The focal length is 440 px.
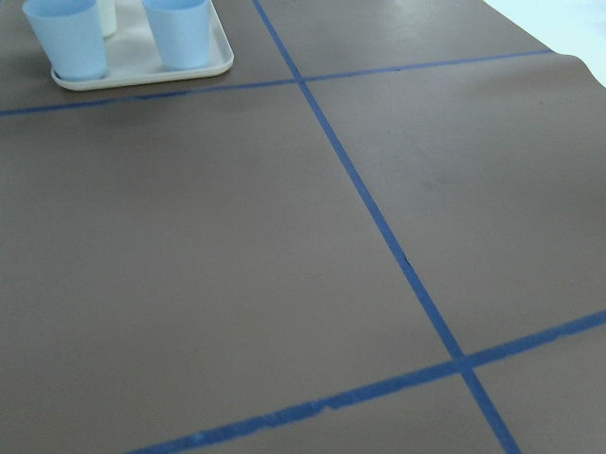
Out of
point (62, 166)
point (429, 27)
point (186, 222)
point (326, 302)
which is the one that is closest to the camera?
point (326, 302)

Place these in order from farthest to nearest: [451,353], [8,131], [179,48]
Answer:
[179,48] → [8,131] → [451,353]

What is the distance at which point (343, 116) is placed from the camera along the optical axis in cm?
51.5

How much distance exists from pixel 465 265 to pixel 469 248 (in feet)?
0.069

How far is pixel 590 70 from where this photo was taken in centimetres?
62.3

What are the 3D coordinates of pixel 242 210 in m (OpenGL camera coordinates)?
(-0.056, 0.014, -0.403)

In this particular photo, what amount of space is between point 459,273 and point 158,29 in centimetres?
42.8

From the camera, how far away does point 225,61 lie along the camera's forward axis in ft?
1.929

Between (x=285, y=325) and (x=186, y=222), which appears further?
(x=186, y=222)

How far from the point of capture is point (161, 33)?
20.21 inches

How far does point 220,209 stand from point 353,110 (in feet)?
0.726

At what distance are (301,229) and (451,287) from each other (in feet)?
0.443

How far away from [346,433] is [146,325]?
6.27 inches

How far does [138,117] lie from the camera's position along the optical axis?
1.627ft

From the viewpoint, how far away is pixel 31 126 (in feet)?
1.561

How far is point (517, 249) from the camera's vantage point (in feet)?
1.267

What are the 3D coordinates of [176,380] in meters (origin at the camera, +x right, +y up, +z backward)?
(-0.085, -0.104, -0.293)

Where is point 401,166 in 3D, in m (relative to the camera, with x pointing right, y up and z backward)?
(0.102, 0.061, -0.456)

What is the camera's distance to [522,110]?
0.541 m

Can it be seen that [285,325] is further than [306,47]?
No

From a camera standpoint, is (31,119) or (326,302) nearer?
(326,302)

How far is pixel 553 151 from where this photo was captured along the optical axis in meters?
0.485

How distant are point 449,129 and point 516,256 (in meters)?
0.188
